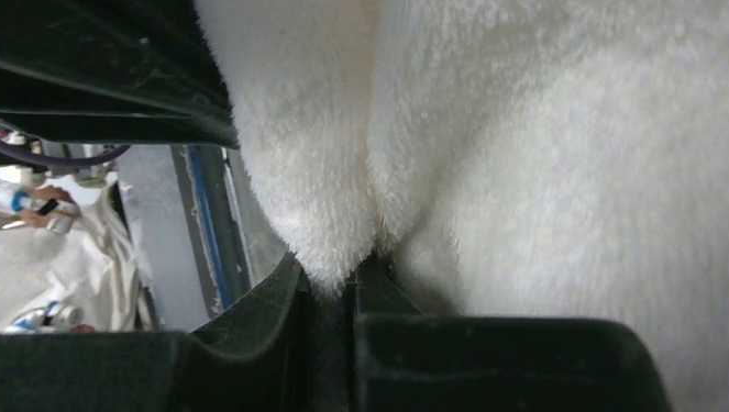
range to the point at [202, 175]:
0.319 m
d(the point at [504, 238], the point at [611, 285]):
0.022 m
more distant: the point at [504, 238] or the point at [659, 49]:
The point at [504, 238]
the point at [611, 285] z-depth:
0.081 m
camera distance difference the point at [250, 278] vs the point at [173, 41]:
0.185 m
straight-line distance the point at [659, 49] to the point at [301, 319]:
0.073 m
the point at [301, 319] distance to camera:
0.083 m
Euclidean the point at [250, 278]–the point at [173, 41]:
0.203 m
